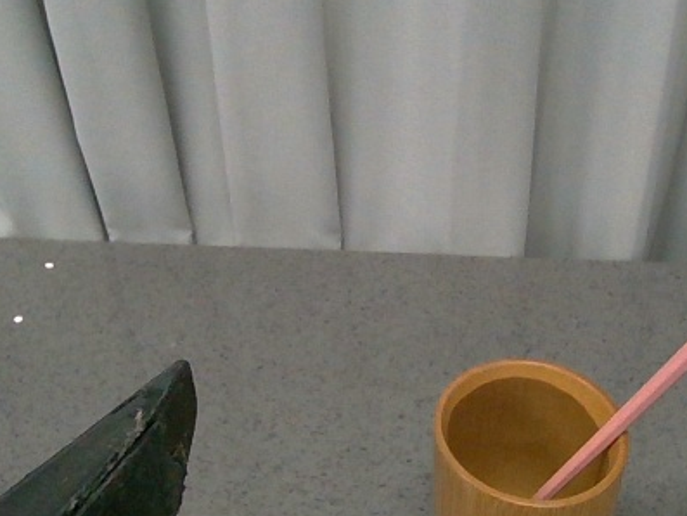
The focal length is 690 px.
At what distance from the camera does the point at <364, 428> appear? 462 millimetres
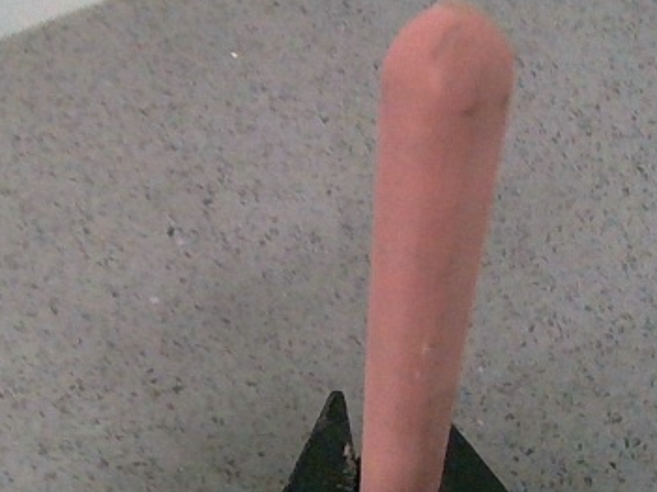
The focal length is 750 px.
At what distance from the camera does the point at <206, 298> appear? 285 millimetres
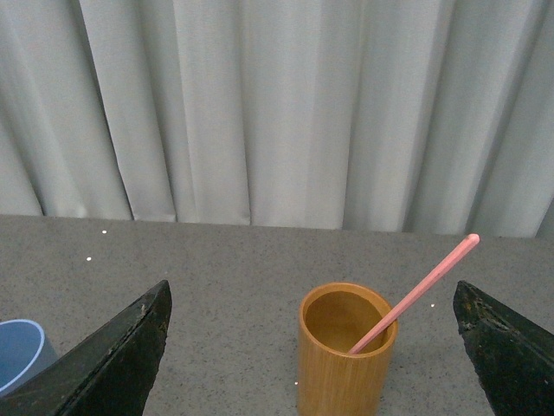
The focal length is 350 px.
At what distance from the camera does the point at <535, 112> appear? 531 millimetres
